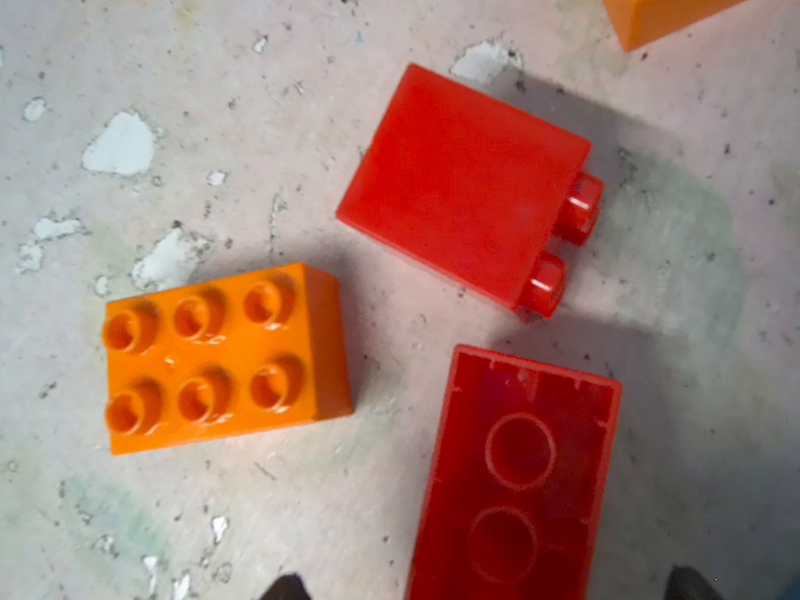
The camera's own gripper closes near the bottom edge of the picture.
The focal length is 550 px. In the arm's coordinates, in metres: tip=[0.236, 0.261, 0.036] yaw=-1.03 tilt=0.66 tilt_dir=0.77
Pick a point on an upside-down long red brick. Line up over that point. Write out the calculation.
Upside-down long red brick: pixel (504, 520)
Spot straight below the gripper: (480, 584)
Gap right in the picture: about 0.004 m
Gap up in the picture: about 0.010 m
Picture right, in the arm's axes = (cos(yaw), sin(yaw)) = (cos(-1.03), sin(-1.03)) = (0.515, -0.857)
Picture up, in the arm's axes = (-sin(yaw), cos(yaw)) = (0.857, 0.515)
Move = gap right * picture right + gap up * picture up = 0.004 * (0.515, -0.857) + 0.010 * (0.857, 0.515) = (0.011, 0.002) m
New position = tip + move = (0.236, 0.261) + (0.011, 0.002) = (0.247, 0.263) m
Length of the move = sqrt(0.011^2 + 0.002^2) = 0.011 m
Lined up before the move (within 0.02 m)? 0.011 < 0.02, so yes
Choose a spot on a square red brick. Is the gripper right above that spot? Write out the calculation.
Square red brick: pixel (462, 193)
Spot straight below the gripper: (480, 584)
Gap right in the picture: about -0.001 m
Gap up in the picture: about 0.066 m
Picture right, in the arm's axes = (cos(yaw), sin(yaw)) = (cos(-1.03), sin(-1.03)) = (0.515, -0.857)
Picture up, in the arm's axes = (-sin(yaw), cos(yaw)) = (0.857, 0.515)
Move = gap right * picture right + gap up * picture up = -0.001 * (0.515, -0.857) + 0.066 * (0.857, 0.515) = (0.056, 0.035) m
New position = tip + move = (0.236, 0.261) + (0.056, 0.035) = (0.292, 0.296) m
Length of the move = sqrt(0.056^2 + 0.035^2) = 0.066 m
Lined up (within 0.02 m)? 0.066 >= 0.02, so no
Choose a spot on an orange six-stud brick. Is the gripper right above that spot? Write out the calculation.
Orange six-stud brick: pixel (224, 355)
Spot straight below the gripper: (480, 584)
Gap right in the picture: about -0.056 m
Gap up in the picture: about 0.039 m
Picture right, in the arm's axes = (cos(yaw), sin(yaw)) = (cos(-1.03), sin(-1.03)) = (0.515, -0.857)
Picture up, in the arm's axes = (-sin(yaw), cos(yaw)) = (0.857, 0.515)
Move = gap right * picture right + gap up * picture up = -0.056 * (0.515, -0.857) + 0.039 * (0.857, 0.515) = (0.005, 0.068) m
New position = tip + move = (0.236, 0.261) + (0.005, 0.068) = (0.241, 0.329) m
Length of the move = sqrt(0.005^2 + 0.068^2) = 0.068 m
Lined up (within 0.02 m)? 0.068 >= 0.02, so no
